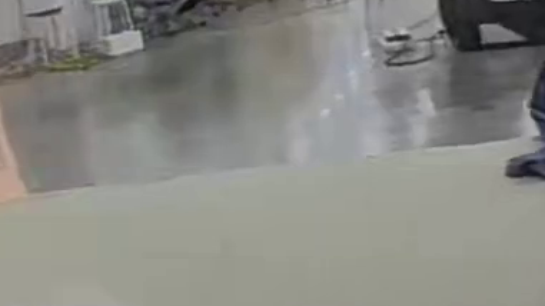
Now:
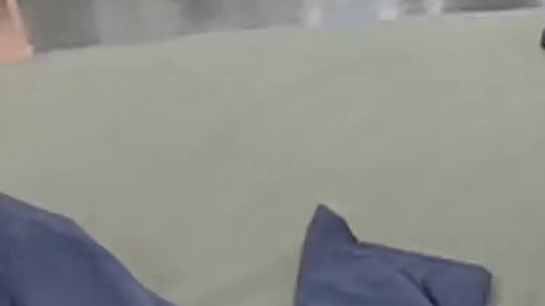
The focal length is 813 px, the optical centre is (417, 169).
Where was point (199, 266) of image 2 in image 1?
out of view
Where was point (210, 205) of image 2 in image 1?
out of view
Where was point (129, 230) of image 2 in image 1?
out of view
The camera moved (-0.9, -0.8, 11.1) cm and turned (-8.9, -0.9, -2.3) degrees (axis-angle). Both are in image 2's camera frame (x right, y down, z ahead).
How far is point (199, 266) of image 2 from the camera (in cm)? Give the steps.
Match in image 1: out of view, so can't triangulate
Depth by eye ≈ 55.0 cm
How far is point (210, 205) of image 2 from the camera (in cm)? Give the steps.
Match in image 1: out of view, so can't triangulate
Depth by eye ≈ 63.0 cm
